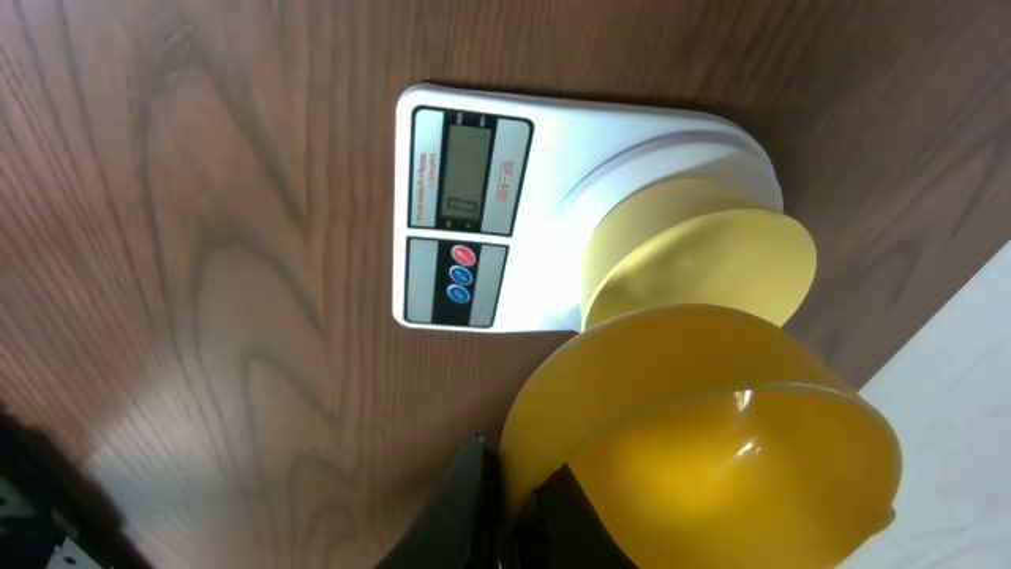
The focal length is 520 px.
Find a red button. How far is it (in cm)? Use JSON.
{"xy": [465, 258], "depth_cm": 28.9}
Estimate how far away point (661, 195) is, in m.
0.239
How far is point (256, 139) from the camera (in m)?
0.238
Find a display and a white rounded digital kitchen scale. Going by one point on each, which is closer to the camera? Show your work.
Display: at (468, 147), depth ≈ 24.2 cm
White rounded digital kitchen scale: at (528, 239), depth ≈ 28.2 cm
Comparison: 24.2 < 28.2
Answer: display
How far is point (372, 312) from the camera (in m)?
0.327
